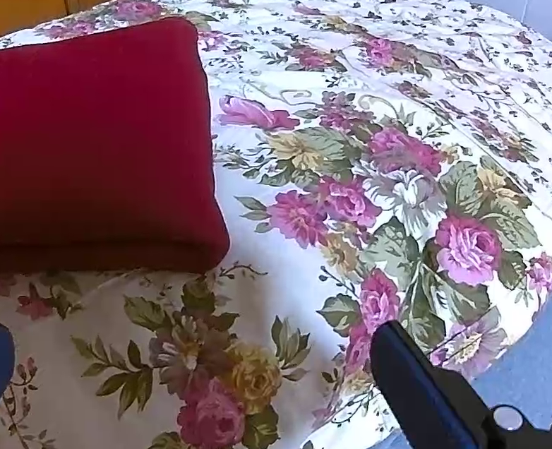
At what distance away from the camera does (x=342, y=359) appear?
0.707 ft

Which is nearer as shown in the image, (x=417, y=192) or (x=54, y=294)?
(x=54, y=294)

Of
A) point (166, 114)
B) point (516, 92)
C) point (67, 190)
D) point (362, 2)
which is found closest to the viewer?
point (67, 190)

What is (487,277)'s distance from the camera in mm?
262

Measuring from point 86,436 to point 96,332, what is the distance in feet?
0.17

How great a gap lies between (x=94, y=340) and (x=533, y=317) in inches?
10.87

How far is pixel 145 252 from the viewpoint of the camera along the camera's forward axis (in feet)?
0.69

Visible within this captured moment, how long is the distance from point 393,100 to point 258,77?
131 mm

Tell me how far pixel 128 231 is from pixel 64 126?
0.08m

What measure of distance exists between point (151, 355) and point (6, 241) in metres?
0.09

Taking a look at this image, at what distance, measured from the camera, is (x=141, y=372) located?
18.9 cm

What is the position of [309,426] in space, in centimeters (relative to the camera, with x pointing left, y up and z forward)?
(-2.0, -10.1, 20.0)

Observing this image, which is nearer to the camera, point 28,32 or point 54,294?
point 54,294

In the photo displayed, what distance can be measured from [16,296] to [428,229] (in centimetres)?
25.5

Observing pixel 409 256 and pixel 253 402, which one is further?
pixel 409 256

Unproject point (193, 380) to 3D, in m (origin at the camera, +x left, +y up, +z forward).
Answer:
(0.037, -0.074, 0.193)

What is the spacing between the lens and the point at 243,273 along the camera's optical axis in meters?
0.23

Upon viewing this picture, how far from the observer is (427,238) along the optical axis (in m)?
0.27

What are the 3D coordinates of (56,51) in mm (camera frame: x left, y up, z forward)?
(180, 147, 308)

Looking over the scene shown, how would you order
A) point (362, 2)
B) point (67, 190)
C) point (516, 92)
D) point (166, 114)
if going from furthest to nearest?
point (362, 2) → point (516, 92) → point (166, 114) → point (67, 190)

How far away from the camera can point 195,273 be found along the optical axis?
0.23 metres

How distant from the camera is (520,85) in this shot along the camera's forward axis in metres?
0.46

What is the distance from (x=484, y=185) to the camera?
1.026 feet
